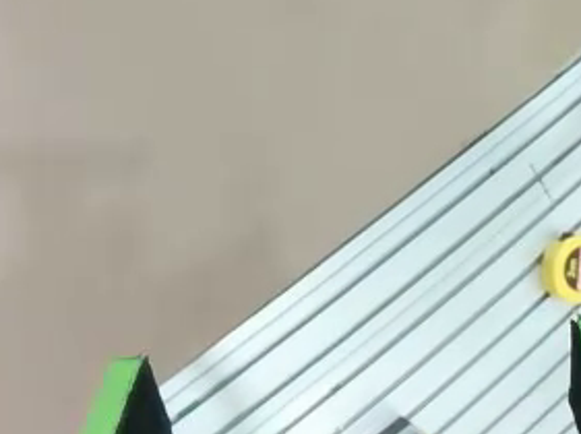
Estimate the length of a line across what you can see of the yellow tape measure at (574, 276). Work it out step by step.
True size ≈ 6.1 cm
Endpoints: (574, 234), (574, 304)
Size in pixels = 304 − 234 = 70 px
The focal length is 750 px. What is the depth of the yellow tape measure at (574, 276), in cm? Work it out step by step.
Distance from the camera = focal length × true size / size in pixels = 750 × 6.1 / 70 = 65.4 cm
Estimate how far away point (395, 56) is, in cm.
44.0
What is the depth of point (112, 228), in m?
0.381
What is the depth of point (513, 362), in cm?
62.5
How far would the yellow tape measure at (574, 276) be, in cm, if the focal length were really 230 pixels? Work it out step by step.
Distance from the camera = focal length × true size / size in pixels = 230 × 6.1 / 70 = 20.0 cm
